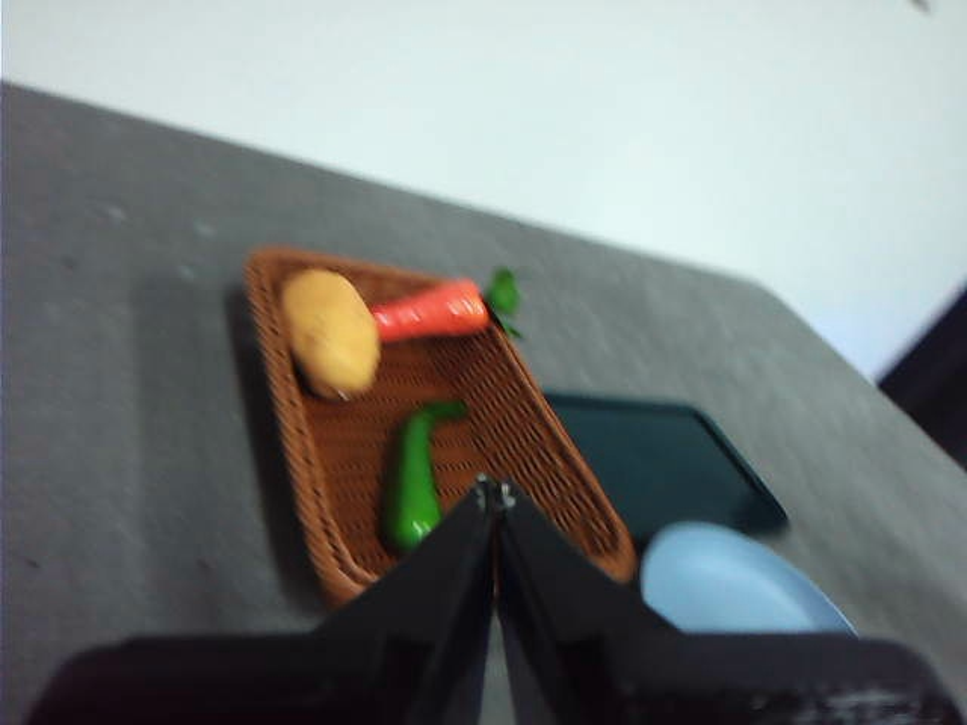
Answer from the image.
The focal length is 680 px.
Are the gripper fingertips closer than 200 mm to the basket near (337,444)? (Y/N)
N.

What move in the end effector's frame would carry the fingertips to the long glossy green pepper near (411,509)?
Left by 46 mm; down by 135 mm; forward by 209 mm.

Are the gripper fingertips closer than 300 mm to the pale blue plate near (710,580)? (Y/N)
N.

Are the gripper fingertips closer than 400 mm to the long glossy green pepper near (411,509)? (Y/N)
Y.

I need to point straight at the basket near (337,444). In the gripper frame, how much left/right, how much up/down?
Left by 98 mm; down by 126 mm.

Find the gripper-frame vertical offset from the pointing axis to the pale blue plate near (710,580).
Down by 257 mm.

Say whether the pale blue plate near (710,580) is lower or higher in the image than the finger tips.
Lower.

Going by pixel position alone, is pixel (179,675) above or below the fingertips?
Below.

